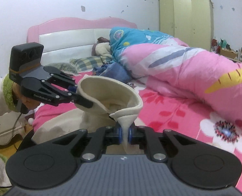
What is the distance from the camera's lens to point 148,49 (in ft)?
2.033

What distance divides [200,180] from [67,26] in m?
1.421

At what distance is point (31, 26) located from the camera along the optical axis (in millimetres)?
793

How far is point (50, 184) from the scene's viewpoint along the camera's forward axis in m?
0.032

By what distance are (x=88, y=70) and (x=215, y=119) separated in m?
0.997

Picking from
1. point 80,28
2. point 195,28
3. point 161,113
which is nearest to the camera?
point 161,113

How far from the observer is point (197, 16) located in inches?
55.34

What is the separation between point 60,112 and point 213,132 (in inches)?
23.65

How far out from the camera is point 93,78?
0.594 ft

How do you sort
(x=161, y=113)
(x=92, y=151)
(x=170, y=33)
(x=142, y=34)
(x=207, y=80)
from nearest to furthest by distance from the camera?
(x=92, y=151) → (x=207, y=80) → (x=161, y=113) → (x=142, y=34) → (x=170, y=33)

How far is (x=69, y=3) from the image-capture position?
3.111ft

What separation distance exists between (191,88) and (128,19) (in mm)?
1558

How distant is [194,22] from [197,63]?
186.5 cm

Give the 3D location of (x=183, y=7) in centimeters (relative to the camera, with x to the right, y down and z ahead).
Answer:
(111.2, -163.2, 149.4)

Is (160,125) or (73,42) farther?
(73,42)

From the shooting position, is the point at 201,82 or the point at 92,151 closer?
the point at 92,151

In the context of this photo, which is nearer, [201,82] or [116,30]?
[201,82]

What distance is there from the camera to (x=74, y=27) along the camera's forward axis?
1.089 metres

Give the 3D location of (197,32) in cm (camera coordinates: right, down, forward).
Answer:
(131.2, -112.6, 155.5)

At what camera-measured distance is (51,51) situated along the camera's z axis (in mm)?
1001

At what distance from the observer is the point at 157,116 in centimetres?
45.9

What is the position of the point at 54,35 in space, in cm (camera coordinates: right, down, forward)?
(-68.0, -63.4, 96.9)

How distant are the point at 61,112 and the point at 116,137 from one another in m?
0.431
